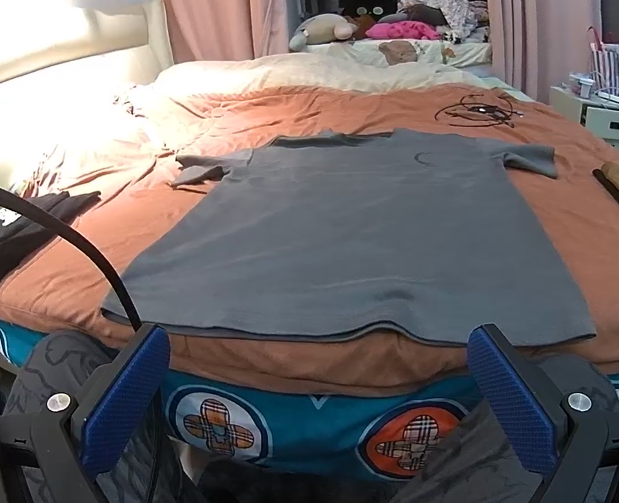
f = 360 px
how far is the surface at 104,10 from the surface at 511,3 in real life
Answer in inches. It comes to 75.2 in.
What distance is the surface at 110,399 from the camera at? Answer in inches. Maybe 3.0 in.
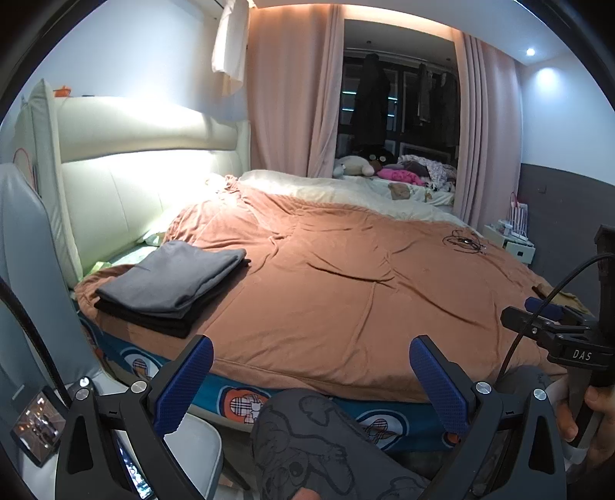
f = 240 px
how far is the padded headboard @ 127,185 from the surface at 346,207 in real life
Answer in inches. It comes to 41.6 in.
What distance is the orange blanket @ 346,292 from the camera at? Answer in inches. Maybe 22.6 in.
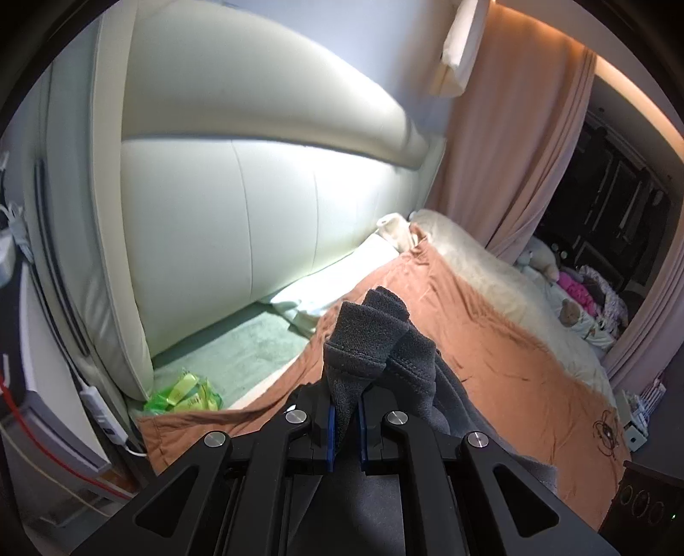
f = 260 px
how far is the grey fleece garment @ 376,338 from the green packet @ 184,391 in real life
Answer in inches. It comes to 15.1 in.
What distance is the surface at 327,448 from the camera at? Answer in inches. Maybe 2.7 in.
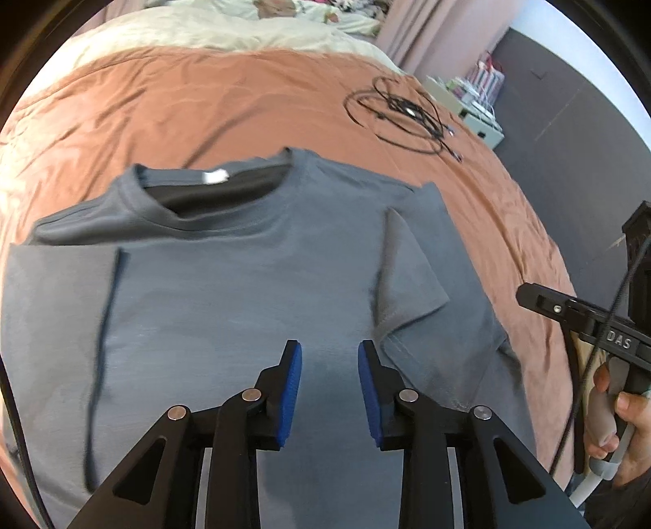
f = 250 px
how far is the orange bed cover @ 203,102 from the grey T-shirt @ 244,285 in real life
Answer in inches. It comes to 12.1 in.
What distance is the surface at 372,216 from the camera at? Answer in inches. Maybe 9.8 in.
